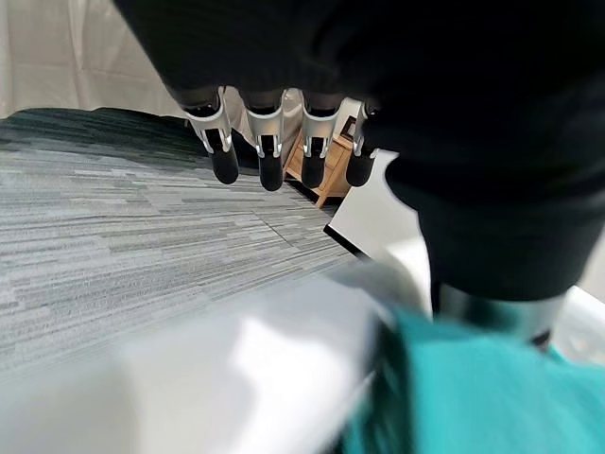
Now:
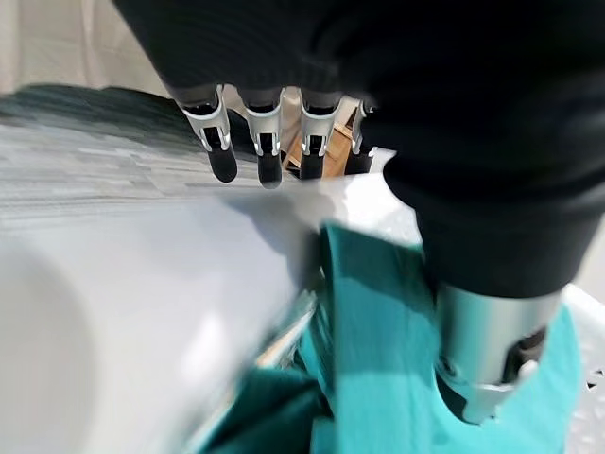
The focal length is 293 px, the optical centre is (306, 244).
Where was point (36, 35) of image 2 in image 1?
[27, 61]
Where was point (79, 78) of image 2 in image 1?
[72, 101]
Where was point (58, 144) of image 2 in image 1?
[52, 167]
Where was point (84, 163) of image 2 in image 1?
[79, 184]
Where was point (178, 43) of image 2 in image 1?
on the gripper
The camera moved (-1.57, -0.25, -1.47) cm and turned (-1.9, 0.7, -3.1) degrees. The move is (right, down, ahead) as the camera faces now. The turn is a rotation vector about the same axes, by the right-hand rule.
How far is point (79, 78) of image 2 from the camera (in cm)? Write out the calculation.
In image 1: (72, 101)
Lens distortion: small
With the camera's turn undone = (72, 101) rotated by (1.9, -0.7, 3.1) degrees = (70, 74)
Shift in x = 70 − 79 = -9 px, too small to triangulate
Depth ≈ 96.2 cm
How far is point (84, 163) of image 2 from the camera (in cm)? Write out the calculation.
In image 1: (79, 184)
Lens distortion: small
With the camera's turn undone = (79, 184) rotated by (1.9, -0.7, 3.1) degrees = (75, 161)
Shift in x = 75 − 84 = -9 px, too small to triangulate
Depth ≈ 91.5 cm
